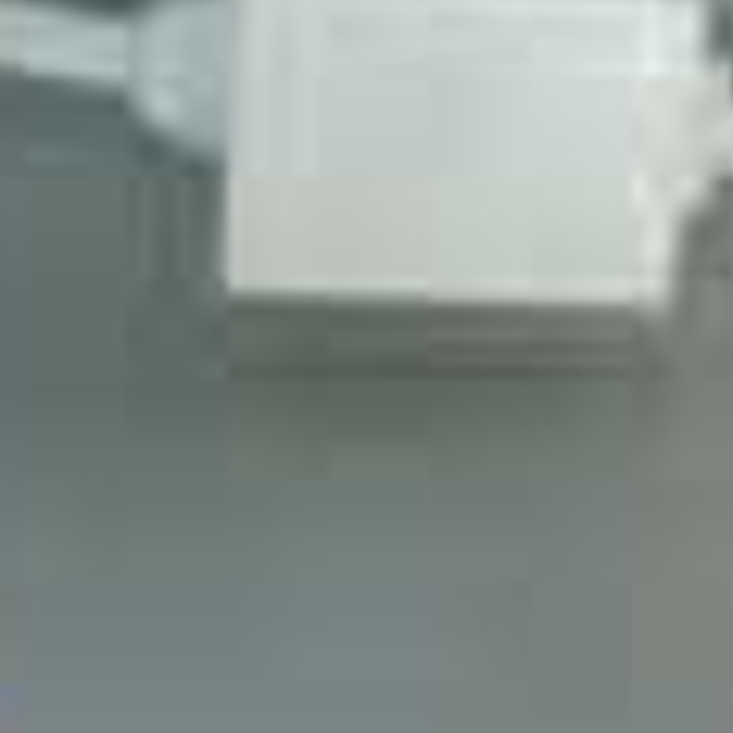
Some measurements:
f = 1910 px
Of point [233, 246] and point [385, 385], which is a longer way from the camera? point [385, 385]
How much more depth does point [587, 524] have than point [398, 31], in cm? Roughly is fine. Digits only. 5
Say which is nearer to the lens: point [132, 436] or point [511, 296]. point [511, 296]
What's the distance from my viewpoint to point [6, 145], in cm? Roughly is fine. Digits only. 21
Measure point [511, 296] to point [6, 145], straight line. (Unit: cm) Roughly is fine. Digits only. 6
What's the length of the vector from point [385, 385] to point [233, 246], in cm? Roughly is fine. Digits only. 4
